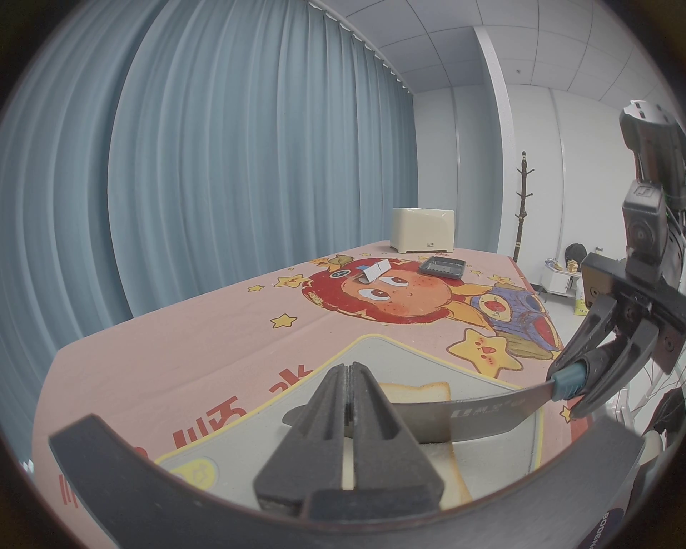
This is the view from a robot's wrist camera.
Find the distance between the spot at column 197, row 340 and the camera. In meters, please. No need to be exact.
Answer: Looks like 0.20 meters.
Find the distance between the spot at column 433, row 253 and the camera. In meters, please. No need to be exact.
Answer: Looks like 0.63 meters.
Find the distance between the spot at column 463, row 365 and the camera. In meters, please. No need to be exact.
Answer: Looks like 0.16 meters.
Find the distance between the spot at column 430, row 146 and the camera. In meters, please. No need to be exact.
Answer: Looks like 2.28 meters.
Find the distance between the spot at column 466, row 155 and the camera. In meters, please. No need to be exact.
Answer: Looks like 2.02 meters.
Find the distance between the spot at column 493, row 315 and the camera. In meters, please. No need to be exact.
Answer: Looks like 0.24 meters.
